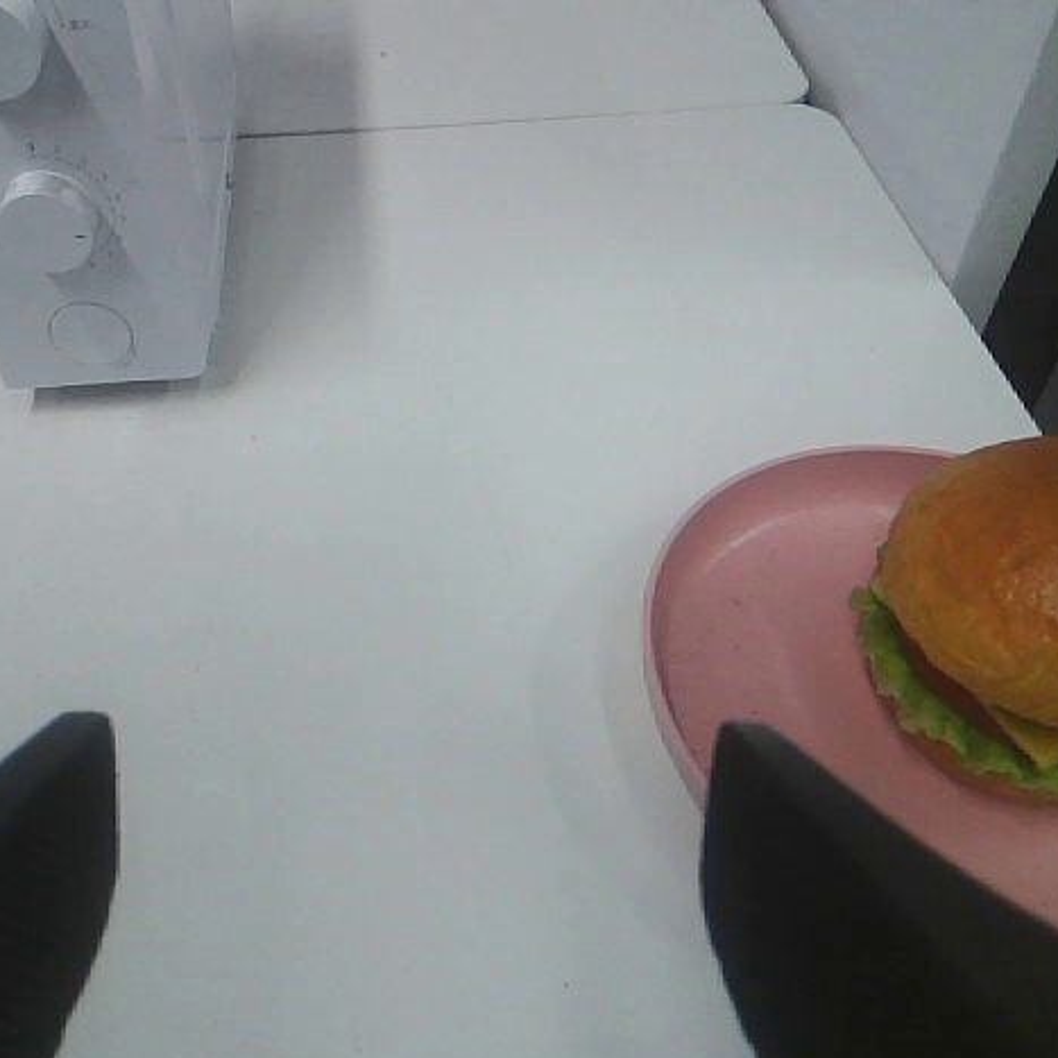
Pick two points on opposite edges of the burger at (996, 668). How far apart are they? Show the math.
Physical span ≈ 11.4 cm
Endpoints: (996, 445), (996, 791)
Span in the image = 791 − 445 = 346 px
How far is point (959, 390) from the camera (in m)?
0.497
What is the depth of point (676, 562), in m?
0.429
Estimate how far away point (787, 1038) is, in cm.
10.0
